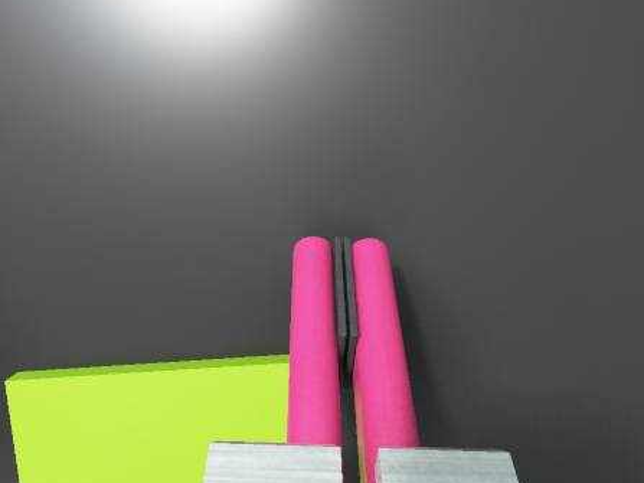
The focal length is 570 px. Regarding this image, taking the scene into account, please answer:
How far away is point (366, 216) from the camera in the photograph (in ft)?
0.48

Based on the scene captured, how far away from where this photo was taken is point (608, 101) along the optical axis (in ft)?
0.46

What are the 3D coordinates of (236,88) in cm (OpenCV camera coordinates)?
(-2.2, -3.9, 14.2)

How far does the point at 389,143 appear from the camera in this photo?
14.3cm

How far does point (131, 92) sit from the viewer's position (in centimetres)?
14.3

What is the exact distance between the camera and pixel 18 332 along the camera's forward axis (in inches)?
6.05

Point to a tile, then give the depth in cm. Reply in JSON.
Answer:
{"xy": [133, 449], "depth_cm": 15.1}

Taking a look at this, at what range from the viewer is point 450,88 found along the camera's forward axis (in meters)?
0.14

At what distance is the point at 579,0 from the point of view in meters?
0.14

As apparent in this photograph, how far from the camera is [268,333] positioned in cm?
15.1

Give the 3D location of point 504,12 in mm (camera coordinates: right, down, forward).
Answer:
(44, -56, 137)
